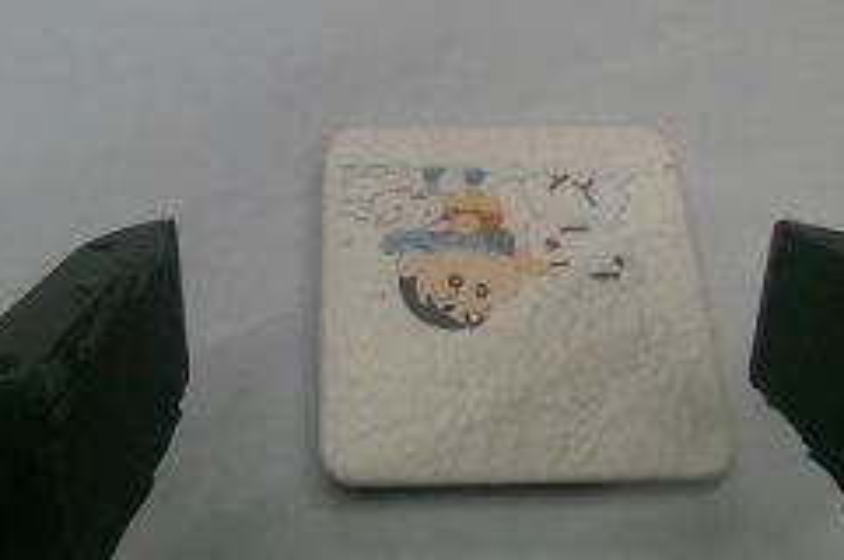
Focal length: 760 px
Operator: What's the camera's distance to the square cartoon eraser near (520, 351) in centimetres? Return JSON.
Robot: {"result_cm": 11.1}
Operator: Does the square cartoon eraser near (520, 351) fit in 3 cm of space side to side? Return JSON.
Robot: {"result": false}
